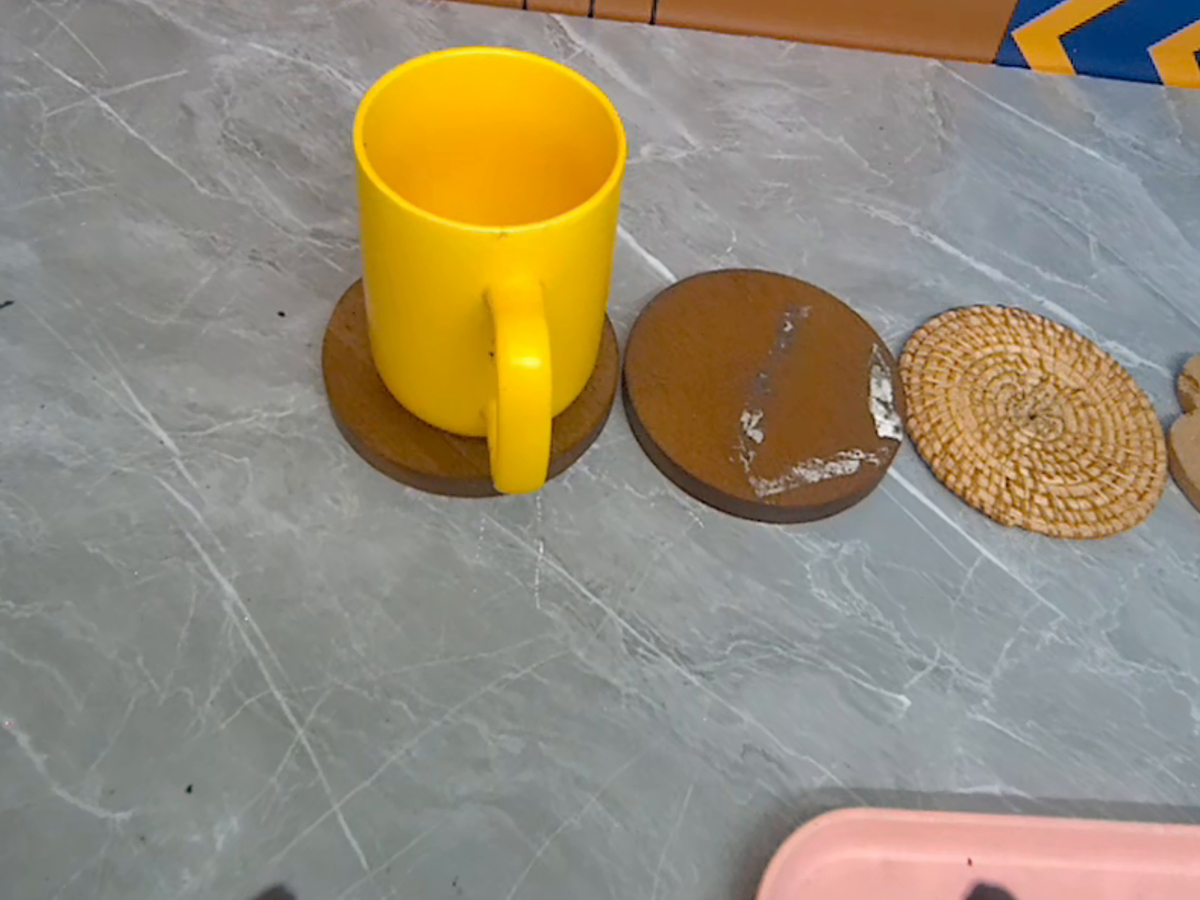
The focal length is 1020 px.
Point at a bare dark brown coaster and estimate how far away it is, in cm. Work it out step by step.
Position in the image: (764, 418)
Endpoints: (625, 396), (894, 396)
Size in the image = 894 - 625 = 269 px
Physical size ~ 10.4 cm
Depth = focal length * physical size / size in the image = 1020 * 10.4 / 269 = 39.4 cm
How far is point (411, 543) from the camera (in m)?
0.340
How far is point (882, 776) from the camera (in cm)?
31.0
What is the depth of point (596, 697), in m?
0.315
